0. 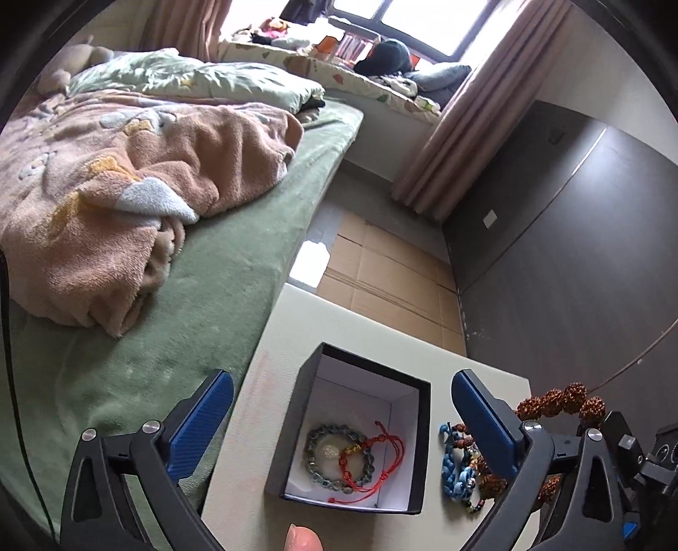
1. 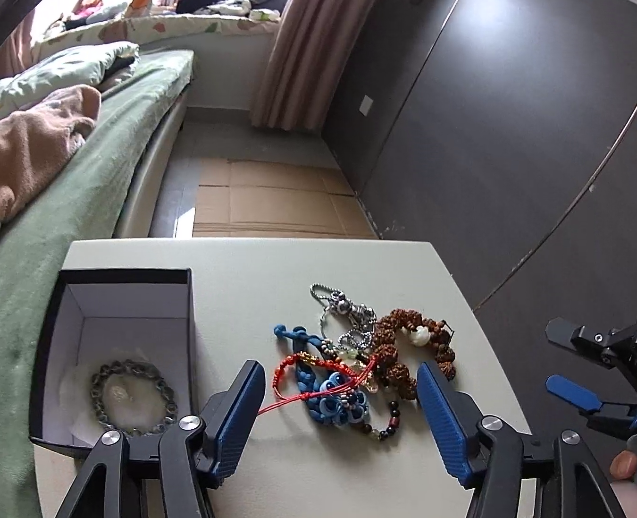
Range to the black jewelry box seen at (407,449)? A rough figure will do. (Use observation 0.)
183 millimetres

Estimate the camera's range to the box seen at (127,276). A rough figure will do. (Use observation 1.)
163 millimetres

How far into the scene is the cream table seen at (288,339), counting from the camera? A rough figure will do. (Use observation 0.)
242 millimetres

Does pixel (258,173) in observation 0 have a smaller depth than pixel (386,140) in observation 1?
yes

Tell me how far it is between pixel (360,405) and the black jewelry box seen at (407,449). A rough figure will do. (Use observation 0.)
63 millimetres

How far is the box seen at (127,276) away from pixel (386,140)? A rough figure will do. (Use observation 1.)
1090 millimetres

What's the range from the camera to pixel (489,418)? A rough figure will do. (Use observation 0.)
72 millimetres

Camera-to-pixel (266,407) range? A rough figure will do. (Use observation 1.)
179 millimetres

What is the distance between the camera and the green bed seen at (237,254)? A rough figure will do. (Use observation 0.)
277 millimetres

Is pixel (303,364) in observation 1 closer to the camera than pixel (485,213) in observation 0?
yes

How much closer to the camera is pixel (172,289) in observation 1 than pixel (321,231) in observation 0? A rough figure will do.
928 millimetres

